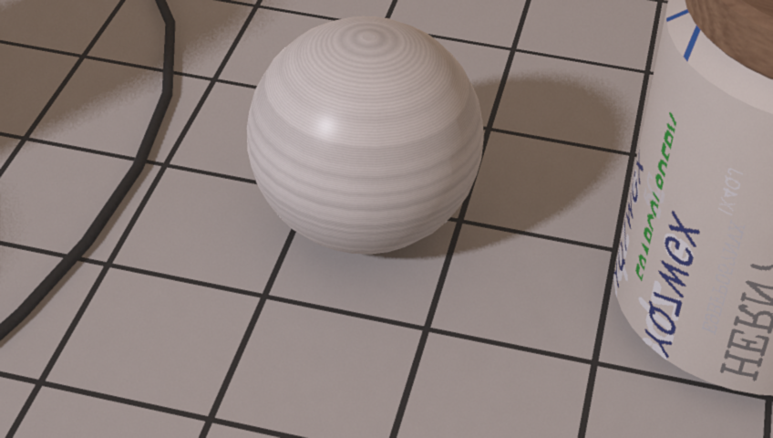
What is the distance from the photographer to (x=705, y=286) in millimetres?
356

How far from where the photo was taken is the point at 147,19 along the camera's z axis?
50.0 centimetres

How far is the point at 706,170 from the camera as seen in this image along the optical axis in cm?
33.7

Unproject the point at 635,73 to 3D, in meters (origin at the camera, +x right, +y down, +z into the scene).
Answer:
(0.086, -0.050, 0.487)

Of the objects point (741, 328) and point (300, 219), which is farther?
point (300, 219)

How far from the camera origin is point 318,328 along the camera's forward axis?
1.283 ft

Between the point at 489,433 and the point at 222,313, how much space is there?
0.271ft

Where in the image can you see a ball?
(365,135)

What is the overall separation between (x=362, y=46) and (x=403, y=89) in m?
0.017

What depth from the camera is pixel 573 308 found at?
0.400m

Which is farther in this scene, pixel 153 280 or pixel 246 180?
pixel 246 180

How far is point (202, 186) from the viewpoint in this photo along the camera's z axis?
1.423 feet

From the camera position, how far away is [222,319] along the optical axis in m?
0.392

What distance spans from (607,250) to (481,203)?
0.135 ft

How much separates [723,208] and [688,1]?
0.163 feet

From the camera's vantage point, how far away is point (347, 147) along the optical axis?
1.210 ft

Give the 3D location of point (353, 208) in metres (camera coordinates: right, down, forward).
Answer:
(-0.009, -0.003, 0.376)

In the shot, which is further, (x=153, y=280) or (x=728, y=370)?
(x=153, y=280)
